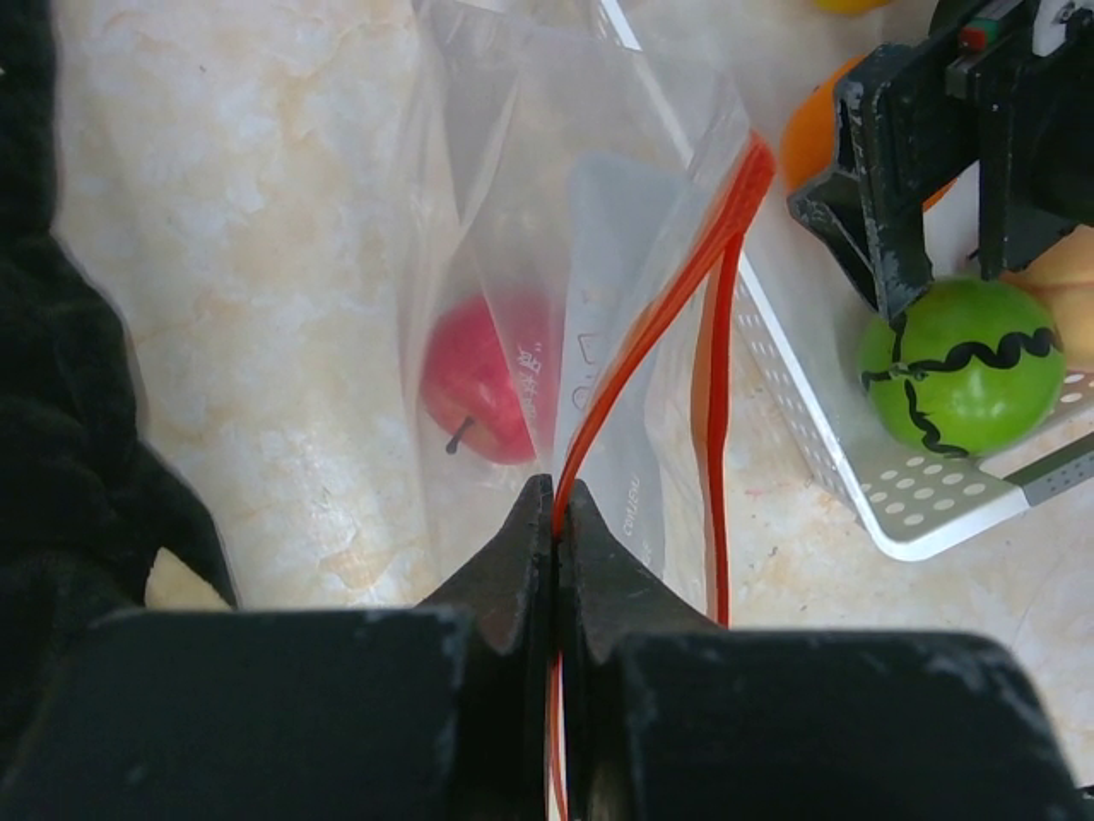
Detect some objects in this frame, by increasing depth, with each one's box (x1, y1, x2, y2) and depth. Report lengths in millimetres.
green toy watermelon: [860, 279, 1067, 457], 271 mm
black cloth: [0, 0, 234, 773], 311 mm
white plastic basket: [602, 0, 1094, 561], 347 mm

